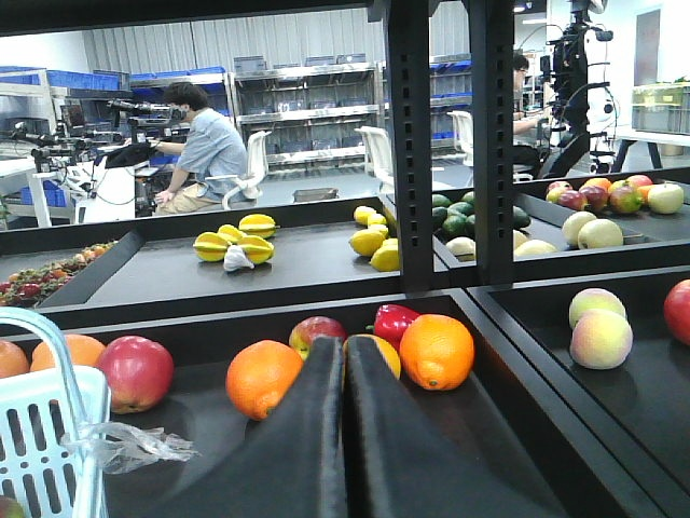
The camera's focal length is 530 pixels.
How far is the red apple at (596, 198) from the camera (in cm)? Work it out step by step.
Actual size ≈ 7.2 cm
Edges: (589, 185), (602, 208)
Size in the image = sqrt((602 - 589)^2 + (208 - 185)^2) = 26 px
Depth = focal length * actual size / size in the image = 530 * 7.2 / 26 = 146.8 cm
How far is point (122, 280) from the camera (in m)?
1.236
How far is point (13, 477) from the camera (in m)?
0.476
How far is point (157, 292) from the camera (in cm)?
112.3
